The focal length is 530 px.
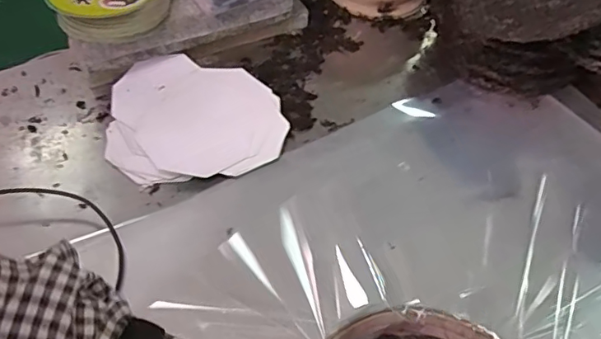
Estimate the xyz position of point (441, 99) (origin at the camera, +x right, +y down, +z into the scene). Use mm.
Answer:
(189, -94, 736)

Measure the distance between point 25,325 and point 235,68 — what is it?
0.473 meters

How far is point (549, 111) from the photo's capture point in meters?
0.720

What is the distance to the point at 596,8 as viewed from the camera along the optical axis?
0.591 metres

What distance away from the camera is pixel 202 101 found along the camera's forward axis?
0.681 meters

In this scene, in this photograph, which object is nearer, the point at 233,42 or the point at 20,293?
the point at 20,293

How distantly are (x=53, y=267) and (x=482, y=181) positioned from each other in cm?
50.4

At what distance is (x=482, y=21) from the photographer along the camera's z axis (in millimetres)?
629

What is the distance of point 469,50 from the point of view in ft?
2.388

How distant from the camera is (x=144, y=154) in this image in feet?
2.084

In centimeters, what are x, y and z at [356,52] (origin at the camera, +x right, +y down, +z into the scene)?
(8.1, -17.0, 79.0)

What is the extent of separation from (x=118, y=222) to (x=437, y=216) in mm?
366

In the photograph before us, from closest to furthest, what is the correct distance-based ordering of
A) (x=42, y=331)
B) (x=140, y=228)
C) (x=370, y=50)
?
(x=42, y=331) → (x=140, y=228) → (x=370, y=50)

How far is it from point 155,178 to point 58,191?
0.108m

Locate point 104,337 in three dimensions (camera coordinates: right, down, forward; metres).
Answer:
(-0.131, 0.112, 0.343)

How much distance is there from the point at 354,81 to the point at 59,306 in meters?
0.522

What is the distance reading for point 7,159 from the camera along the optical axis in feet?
2.047

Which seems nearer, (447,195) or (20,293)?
(20,293)

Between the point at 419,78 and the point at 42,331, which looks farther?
the point at 419,78

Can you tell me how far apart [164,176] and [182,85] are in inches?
5.97

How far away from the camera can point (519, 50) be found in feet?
2.336

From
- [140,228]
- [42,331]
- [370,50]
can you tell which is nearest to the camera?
[42,331]

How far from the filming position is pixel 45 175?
0.610 m
